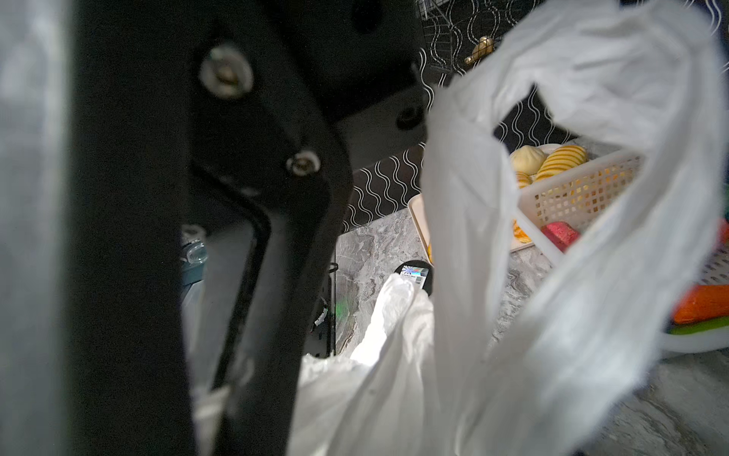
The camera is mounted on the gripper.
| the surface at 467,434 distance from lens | 0.072 m |
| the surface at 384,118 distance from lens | 0.065 m |
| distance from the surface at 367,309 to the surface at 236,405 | 0.484 m |
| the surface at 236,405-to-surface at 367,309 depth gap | 0.462 m |
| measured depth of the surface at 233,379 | 0.045 m |
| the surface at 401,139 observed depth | 0.070 m |
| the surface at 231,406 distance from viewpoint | 0.043 m |
